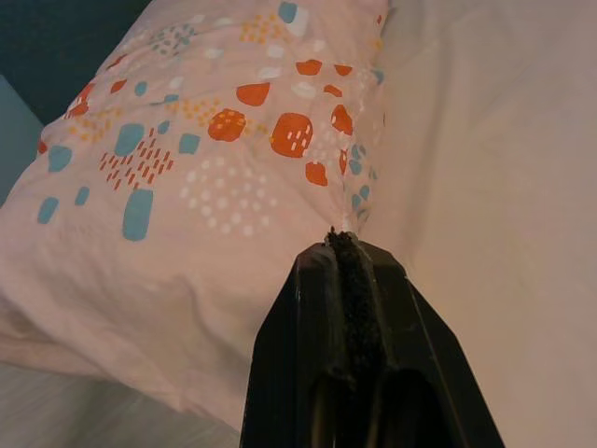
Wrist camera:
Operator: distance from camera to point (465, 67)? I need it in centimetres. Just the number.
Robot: 53.9
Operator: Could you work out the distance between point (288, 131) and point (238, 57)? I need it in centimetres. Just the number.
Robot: 9.8
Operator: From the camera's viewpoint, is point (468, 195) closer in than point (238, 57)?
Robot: nope
